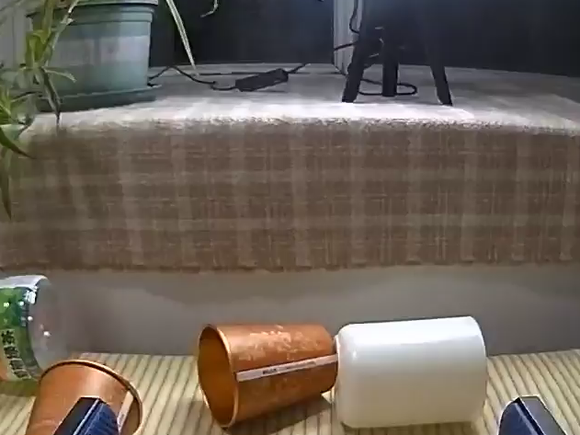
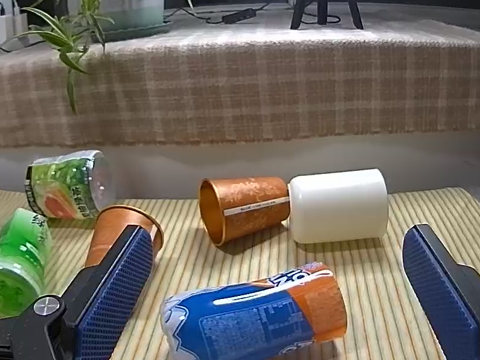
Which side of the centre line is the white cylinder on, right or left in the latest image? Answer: Right.
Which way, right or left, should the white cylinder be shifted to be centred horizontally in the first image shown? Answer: Left.
